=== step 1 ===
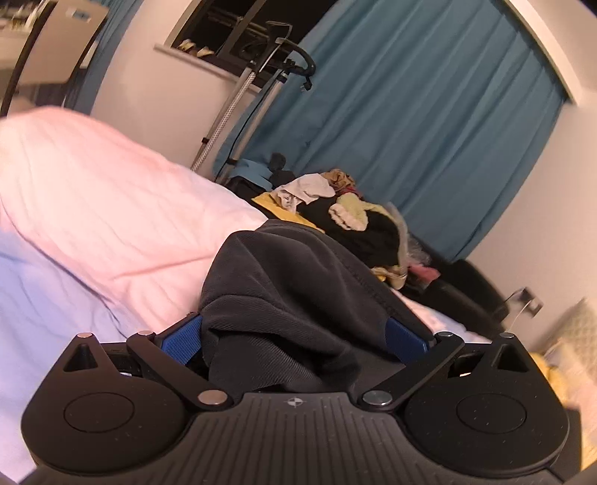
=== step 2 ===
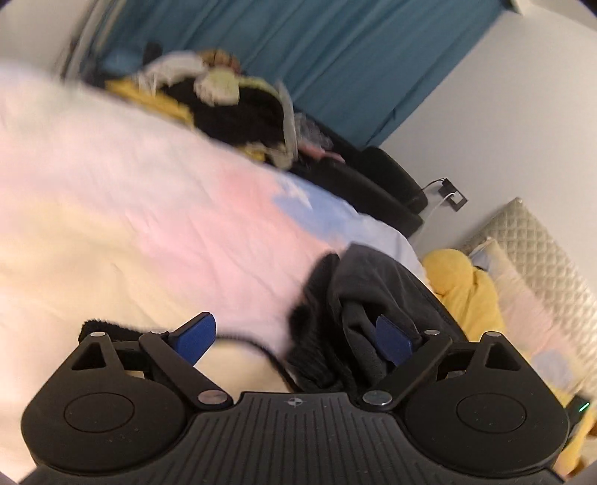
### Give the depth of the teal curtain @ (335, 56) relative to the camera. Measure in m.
1.19 meters

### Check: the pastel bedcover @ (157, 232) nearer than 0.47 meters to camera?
yep

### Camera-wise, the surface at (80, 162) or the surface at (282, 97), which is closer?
the surface at (80, 162)

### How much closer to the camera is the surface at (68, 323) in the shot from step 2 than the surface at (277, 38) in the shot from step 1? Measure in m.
0.76 meters

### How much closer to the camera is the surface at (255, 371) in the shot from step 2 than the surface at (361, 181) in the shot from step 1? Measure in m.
1.33 meters

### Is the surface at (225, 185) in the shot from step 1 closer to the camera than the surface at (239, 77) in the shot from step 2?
nope

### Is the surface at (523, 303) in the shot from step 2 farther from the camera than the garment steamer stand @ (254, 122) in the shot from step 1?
nope

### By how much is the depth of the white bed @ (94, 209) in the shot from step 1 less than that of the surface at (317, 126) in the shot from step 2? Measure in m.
1.12 meters

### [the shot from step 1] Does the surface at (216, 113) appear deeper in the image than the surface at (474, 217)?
nope

